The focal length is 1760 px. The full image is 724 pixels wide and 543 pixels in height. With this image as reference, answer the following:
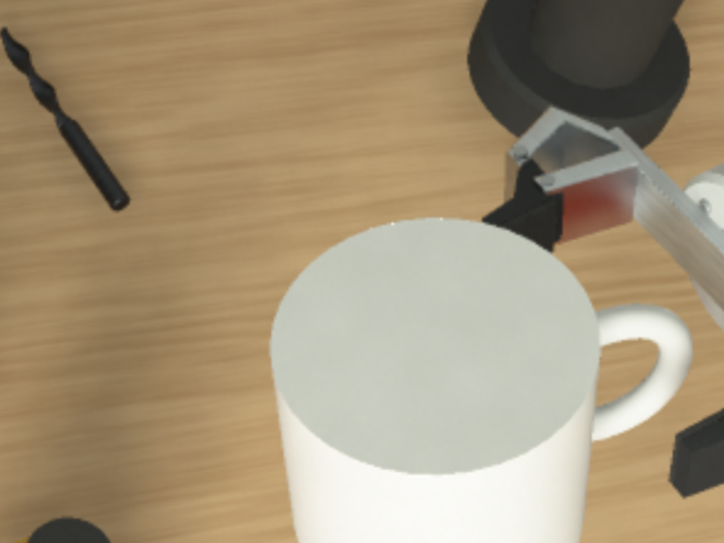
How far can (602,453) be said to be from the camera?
853mm

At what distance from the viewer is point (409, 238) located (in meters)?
0.504

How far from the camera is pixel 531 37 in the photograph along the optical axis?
37.19 inches

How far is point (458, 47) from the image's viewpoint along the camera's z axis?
0.980 m
